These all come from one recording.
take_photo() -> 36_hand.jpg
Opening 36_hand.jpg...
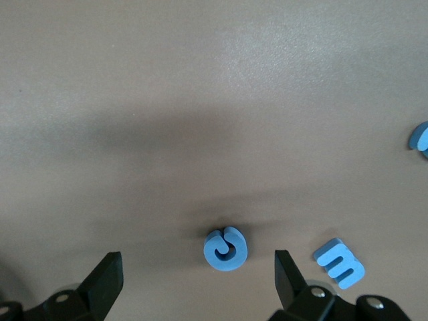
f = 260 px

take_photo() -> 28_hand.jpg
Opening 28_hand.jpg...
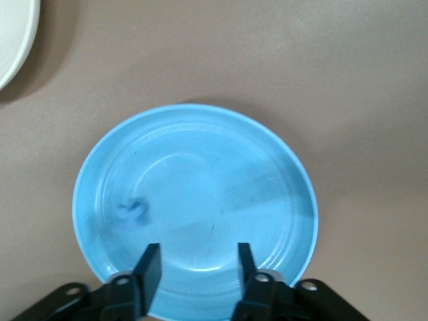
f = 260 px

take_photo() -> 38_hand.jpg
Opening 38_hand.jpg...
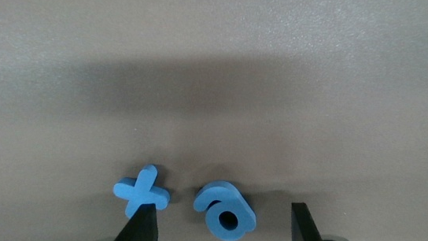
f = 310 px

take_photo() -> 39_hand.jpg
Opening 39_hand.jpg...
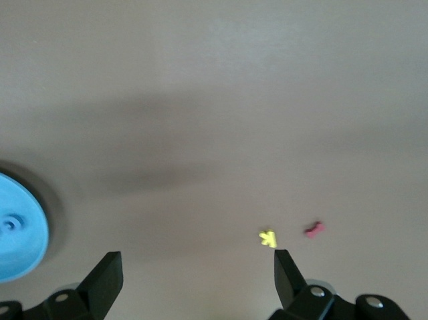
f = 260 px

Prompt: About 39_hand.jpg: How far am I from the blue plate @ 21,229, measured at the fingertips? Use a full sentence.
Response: From the fingertips, the distance to the blue plate @ 21,229 comes to 381 millimetres.

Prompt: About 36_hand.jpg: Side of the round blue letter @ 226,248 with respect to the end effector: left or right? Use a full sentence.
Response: To reach the round blue letter @ 226,248, the hand has to go right.

